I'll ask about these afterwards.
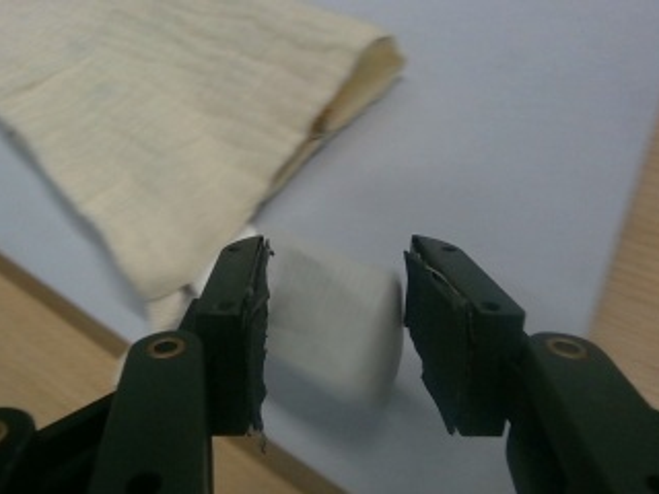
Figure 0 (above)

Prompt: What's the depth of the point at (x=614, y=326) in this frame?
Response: about 0.148 meters

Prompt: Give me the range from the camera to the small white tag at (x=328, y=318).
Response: about 0.101 meters

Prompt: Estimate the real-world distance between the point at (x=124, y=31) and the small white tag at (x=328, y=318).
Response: about 0.221 meters

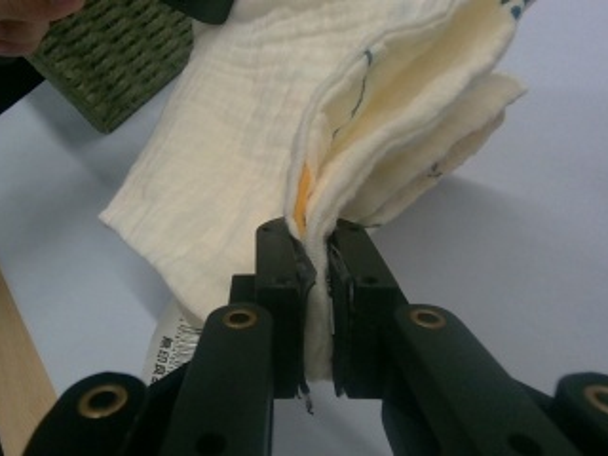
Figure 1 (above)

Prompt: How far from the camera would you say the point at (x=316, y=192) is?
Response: about 0.101 meters

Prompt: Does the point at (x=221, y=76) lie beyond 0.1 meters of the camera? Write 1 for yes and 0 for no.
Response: 1

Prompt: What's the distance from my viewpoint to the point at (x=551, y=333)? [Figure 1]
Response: about 0.159 meters

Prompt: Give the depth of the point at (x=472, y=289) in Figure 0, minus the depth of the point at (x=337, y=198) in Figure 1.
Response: -0.023 meters

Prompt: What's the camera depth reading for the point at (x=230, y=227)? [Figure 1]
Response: about 0.134 meters

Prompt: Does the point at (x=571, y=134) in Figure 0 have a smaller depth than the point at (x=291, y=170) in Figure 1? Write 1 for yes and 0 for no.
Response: 0

